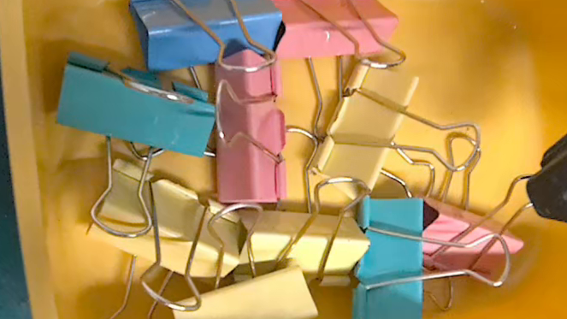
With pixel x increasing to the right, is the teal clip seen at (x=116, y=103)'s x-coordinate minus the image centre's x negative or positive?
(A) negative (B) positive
(A)
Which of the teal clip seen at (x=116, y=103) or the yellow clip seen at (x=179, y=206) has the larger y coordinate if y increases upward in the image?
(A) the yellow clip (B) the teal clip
(B)
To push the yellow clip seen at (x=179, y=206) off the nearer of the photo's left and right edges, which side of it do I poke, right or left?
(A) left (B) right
(B)
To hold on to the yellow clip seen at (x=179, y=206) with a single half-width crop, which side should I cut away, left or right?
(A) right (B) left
(A)
